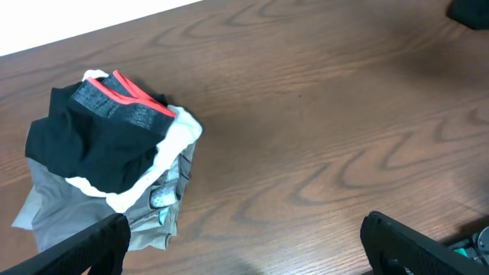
Is the gripper going to be short of the cloth at (75, 143) even after moving 5 in in the direction it points? Yes.
Sideways, where's the white garment at (184, 132) compared to the fingertips? In inches, please. Round it. Left by 5 in.
Would a move to the left bring the gripper in line with the cloth at (75, 143)? Yes.
How much more forward travel do the fingers need to be level with the white garment at (184, 132)? In inches, please. Round it. Approximately 14 in.
